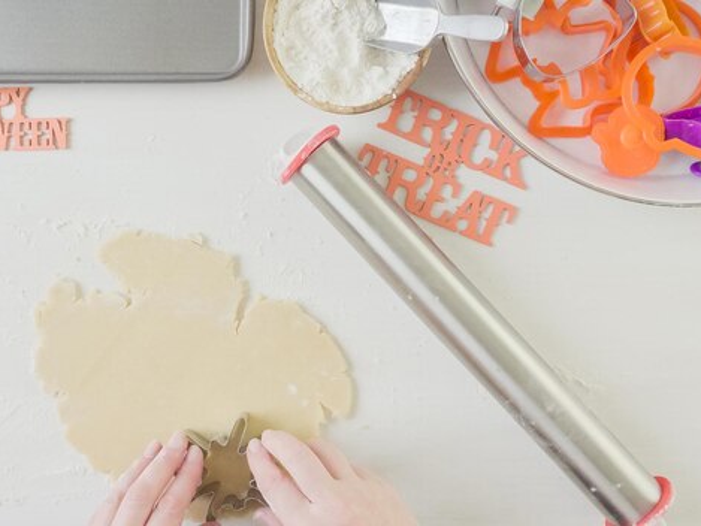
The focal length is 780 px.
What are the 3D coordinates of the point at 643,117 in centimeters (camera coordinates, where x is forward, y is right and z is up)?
(61, 22, 11)

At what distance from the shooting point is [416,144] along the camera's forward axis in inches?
26.5

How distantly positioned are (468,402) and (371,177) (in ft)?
0.69

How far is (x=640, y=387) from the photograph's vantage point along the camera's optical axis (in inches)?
26.7

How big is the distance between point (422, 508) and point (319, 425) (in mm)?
114

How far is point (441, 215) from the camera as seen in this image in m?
0.67

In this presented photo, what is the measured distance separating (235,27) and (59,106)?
16 cm

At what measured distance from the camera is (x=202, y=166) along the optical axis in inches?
26.1

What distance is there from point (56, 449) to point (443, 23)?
47 cm

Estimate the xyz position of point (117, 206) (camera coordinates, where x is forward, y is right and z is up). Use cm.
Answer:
(66, -20, 5)

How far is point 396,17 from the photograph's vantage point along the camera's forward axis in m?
0.62

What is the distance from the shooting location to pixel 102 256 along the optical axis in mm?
650

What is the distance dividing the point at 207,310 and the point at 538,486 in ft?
1.05

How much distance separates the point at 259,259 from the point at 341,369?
0.38 feet

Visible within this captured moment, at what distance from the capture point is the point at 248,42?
64cm

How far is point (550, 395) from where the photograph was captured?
622 millimetres

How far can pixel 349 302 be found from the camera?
0.67 meters

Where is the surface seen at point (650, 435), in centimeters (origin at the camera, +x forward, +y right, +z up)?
(68, 25, -15)
